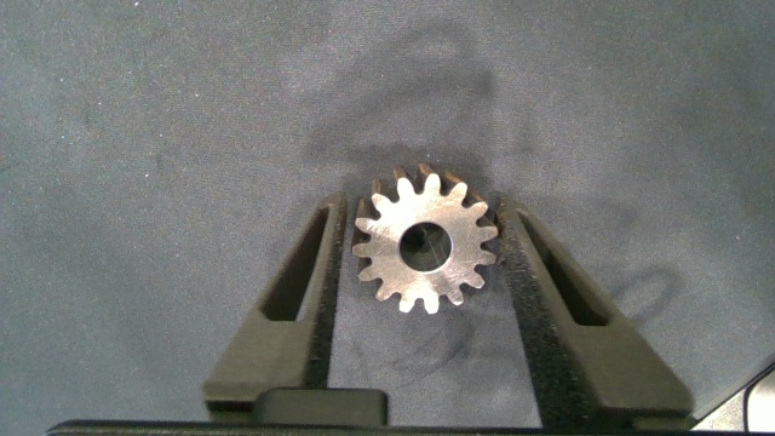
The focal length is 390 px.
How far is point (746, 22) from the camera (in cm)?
12.6
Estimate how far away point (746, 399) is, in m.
0.17
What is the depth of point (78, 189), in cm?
13.0
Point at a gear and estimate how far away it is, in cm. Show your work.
Location: (420, 240)
Opposite edges: (357, 235), (484, 242)
Apparent span = sqrt((484 - 357)^2 + (242 - 235)^2) = 127 px
True span ≈ 3.8 cm
Depth = focal length * true span / apparent span = 390 * 3.8 / 127 = 11.7 cm
